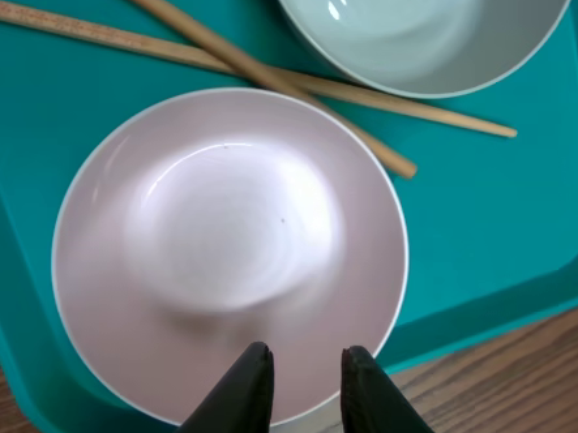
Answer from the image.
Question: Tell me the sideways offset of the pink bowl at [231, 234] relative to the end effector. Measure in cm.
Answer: For the pink bowl at [231, 234]: 3.2 cm to the left.

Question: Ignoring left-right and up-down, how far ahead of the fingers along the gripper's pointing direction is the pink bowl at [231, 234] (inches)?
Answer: It's 3.5 in.

